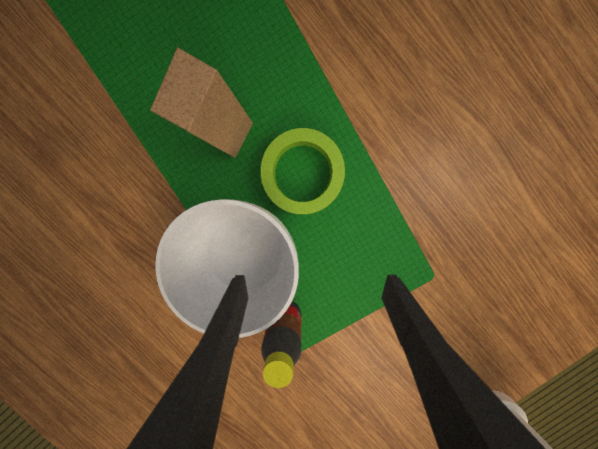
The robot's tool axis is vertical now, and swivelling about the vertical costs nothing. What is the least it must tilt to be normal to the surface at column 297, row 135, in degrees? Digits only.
0

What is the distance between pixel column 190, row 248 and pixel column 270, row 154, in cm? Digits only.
16.2

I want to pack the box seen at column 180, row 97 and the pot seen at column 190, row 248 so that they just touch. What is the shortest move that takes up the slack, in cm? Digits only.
5.5

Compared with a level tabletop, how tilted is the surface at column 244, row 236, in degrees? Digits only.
0

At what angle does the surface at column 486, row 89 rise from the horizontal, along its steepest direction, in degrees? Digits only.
0

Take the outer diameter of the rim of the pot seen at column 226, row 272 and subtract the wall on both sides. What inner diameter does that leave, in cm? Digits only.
14.9

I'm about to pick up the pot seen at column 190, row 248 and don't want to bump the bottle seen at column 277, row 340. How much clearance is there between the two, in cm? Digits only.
0.8

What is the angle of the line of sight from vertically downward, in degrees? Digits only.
8

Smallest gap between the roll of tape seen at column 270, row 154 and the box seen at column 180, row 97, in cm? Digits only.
3.7

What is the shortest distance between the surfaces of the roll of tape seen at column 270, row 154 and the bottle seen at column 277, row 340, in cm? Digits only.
13.0

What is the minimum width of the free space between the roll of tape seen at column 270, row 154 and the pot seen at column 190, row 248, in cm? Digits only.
1.4

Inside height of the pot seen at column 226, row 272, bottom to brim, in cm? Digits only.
7.6

